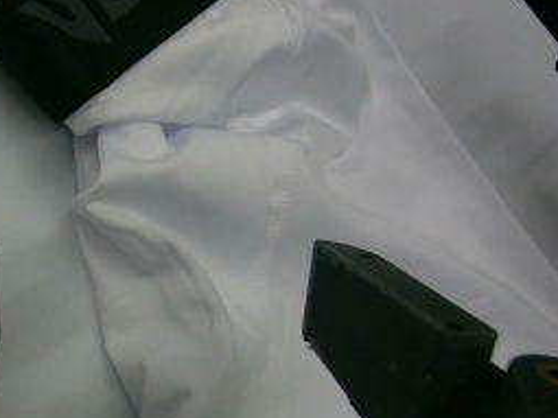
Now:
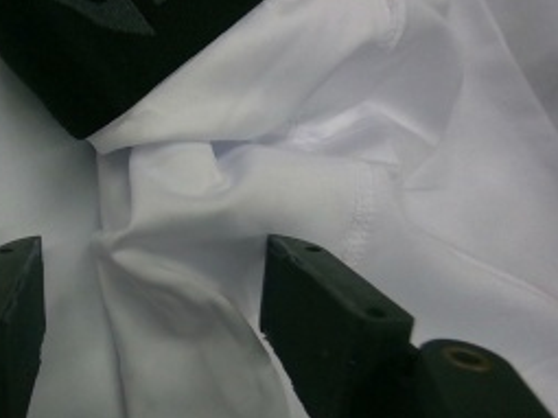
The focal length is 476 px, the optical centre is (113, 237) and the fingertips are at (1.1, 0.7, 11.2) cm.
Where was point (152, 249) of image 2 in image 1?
[117, 203]
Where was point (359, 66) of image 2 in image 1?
[274, 69]
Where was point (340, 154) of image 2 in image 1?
[263, 134]
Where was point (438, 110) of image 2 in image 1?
[347, 107]
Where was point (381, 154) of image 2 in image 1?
[297, 135]
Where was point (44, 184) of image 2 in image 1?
[29, 167]
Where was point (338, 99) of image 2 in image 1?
[264, 99]
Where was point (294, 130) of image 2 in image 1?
[232, 122]
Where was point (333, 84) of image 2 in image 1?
[254, 82]
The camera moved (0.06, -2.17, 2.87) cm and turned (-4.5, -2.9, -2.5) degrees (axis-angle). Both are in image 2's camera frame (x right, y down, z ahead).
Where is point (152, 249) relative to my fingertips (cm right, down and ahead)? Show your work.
In image 1: (117, 203)
Lens distortion: small
Corrected for the turn = (117, 203) rotated by (4.5, 2.9, 2.5) degrees = (144, 166)
Shift in y = 166 - 249 = -83 px
Pixels from centre = 166 - 237 = -71 px
Depth = (focal length * move down - pixels from centre * move ahead) / shift = (476 * (-2.17) - (-71) * 2.87) / (-83) = (-1032.92 - (-203.77)) / (-83) = -829.15 / (-83) = 10.0 cm
Right of the camera = (x - centre x) * depth / focal length = (152 - 113) * 10.0 / 476 = 0.8 cm
Down from the camera = (y - centre y) * depth / focal length = (249 - 237) * 10.0 / 476 = 0.3 cm
Offset = (right, down, depth) - fingertips = (0.8, 0.3, 10.0) - (1.1, 0.7, 11.2) = (-0.3, -0.4, -1.2) cm
Between the fingers? yes
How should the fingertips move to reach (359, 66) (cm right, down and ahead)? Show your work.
In image 1: (274, 69)
Lens distortion: small
Corrected for the turn = (274, 69) rotated by (4.5, 2.9, 2.5) degrees = (315, 30)
Shift in x = 315 - 359 = -44 px
Pixels from centre = 315 - 113 = 202 px
Depth = (focal length * move right - pixels from centre * move ahead) / shift = (476 * 0.06 - 202 * 2.87) / (-44) = (28.56 - 579.74) / (-44) = -551.18 / (-44) = 12.5 cm
Right of the camera = (x - centre x) * depth / focal length = (359 - 113) * 12.5 / 476 = 6.5 cm
Down from the camera = (y - centre y) * depth / focal length = (66 - 237) * 12.5 / 476 = -4.5 cm
Offset = (right, down, depth) - fingertips = (6.5, -4.5, 12.5) - (1.1, 0.7, 11.2) = (5.4, -5.2, 1.3) cm
Between the fingers? no
